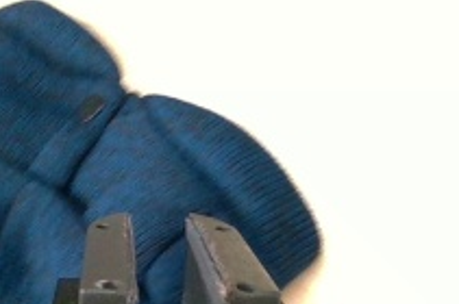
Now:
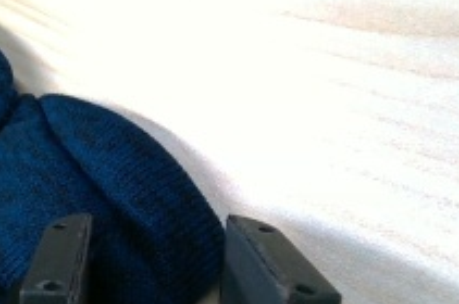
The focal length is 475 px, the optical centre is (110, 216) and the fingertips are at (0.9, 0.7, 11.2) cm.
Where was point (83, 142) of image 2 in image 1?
[191, 135]
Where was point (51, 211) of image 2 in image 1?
[161, 190]
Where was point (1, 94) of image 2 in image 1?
[110, 90]
